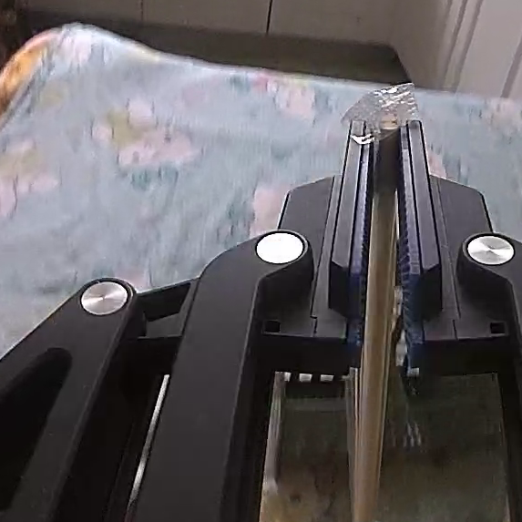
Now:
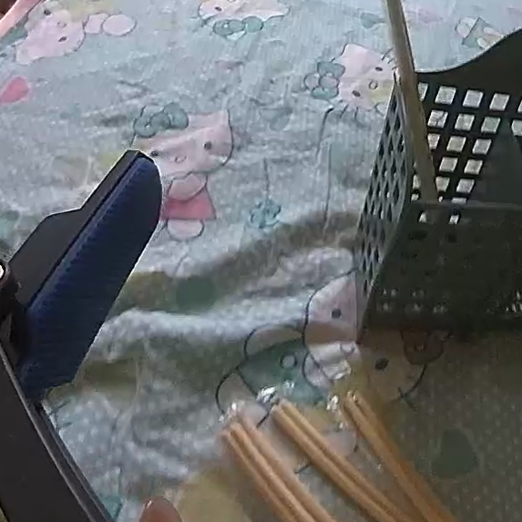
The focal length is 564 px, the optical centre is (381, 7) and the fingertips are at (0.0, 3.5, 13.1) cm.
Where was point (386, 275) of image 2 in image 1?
[294, 423]
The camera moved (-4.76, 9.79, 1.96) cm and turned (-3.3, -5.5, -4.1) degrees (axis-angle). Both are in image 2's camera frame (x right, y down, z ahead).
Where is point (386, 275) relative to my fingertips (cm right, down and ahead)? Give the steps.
Match in image 1: (294, 423)
Lens distortion: too large to triangulate
Depth ≈ 23.2 cm
Right of the camera ≈ 0.2 cm
Down from the camera ≈ 12.0 cm
Offset = (right, down, depth) − fingertips = (0.2, 12.0, 23.2) − (0.0, 3.5, 13.1) = (0.2, 8.5, 10.1) cm
If I closed now, would that point be between the fingertips? no
